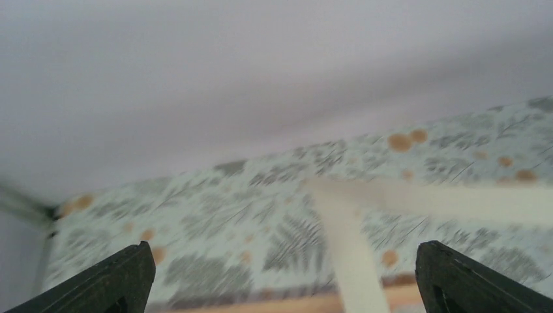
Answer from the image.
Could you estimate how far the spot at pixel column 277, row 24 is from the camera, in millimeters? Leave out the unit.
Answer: 305
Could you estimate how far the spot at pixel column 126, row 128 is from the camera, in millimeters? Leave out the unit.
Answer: 388
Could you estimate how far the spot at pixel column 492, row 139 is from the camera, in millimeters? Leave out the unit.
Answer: 485
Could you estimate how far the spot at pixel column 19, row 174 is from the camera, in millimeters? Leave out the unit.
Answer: 419
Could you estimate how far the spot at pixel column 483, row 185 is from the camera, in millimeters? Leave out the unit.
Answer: 442
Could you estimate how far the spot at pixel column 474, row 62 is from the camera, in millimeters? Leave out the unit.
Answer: 430
